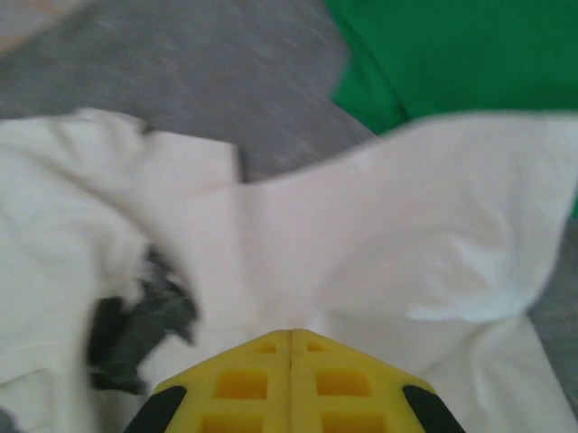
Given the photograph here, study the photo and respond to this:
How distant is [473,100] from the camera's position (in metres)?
0.171

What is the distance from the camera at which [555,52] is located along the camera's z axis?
0.162 meters

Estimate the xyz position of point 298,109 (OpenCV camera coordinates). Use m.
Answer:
(0.004, -0.071, 0.241)

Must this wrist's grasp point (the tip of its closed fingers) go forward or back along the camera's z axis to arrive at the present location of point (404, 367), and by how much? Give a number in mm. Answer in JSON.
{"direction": "forward", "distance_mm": 100}

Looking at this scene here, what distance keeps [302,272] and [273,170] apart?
0.237 feet

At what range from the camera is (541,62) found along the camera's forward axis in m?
0.163

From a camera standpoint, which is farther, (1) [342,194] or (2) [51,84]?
(2) [51,84]

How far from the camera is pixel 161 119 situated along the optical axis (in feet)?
0.920

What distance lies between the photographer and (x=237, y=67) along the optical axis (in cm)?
26.2

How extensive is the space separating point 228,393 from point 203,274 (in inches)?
7.30

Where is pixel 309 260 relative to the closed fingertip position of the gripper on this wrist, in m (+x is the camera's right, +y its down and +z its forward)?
(0.010, -0.005, 0.132)

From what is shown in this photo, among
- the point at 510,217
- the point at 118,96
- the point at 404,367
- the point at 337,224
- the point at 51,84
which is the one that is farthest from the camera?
the point at 51,84

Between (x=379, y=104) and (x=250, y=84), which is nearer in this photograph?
(x=379, y=104)

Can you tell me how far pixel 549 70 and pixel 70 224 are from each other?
0.336 metres

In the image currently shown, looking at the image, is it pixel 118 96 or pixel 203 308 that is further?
pixel 118 96

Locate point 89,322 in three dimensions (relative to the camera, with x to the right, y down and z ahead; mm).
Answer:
(-160, 86, 276)

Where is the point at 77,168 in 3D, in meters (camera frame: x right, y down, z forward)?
(-0.187, -0.039, 0.304)

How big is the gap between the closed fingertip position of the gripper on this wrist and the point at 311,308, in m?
0.130

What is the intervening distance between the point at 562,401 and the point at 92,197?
0.335 metres

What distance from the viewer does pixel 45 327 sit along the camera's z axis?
0.296 meters

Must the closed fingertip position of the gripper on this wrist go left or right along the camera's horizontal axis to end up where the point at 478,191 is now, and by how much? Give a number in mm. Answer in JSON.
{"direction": "right", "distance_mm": 89}

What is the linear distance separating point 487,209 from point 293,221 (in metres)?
0.113

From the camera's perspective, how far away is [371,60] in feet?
0.622

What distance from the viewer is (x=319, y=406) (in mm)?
58

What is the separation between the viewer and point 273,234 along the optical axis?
0.236 metres

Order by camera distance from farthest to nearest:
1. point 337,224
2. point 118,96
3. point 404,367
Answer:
point 118,96 > point 337,224 > point 404,367

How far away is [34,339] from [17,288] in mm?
51
